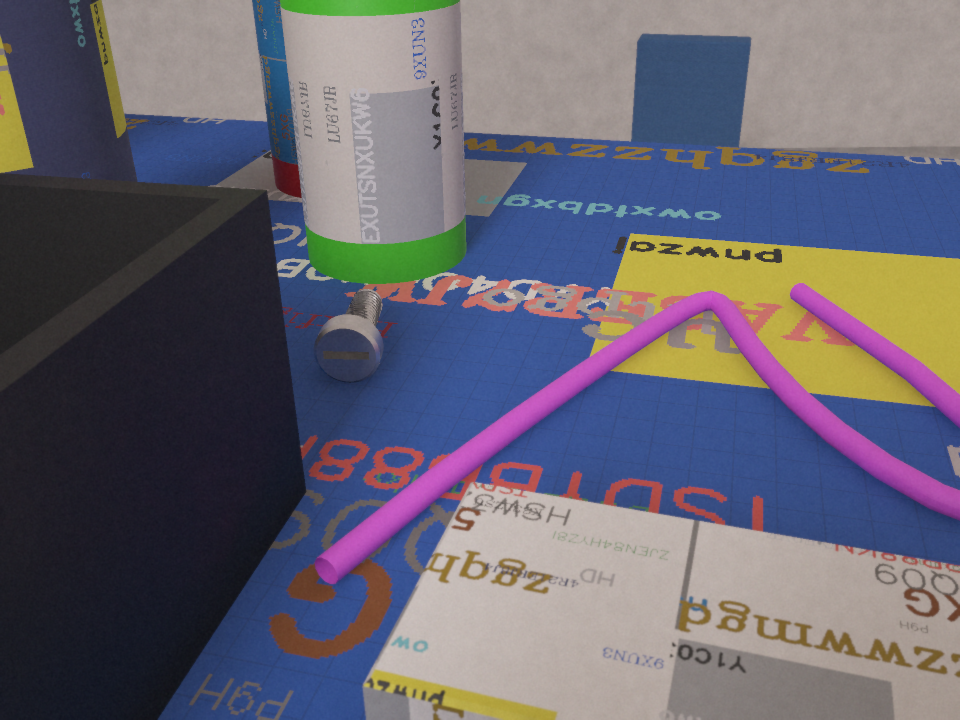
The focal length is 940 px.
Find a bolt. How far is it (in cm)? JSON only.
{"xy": [352, 340], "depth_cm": 26.3}
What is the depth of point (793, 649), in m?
0.131
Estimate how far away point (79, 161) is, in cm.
25.9
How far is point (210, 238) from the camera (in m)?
0.169
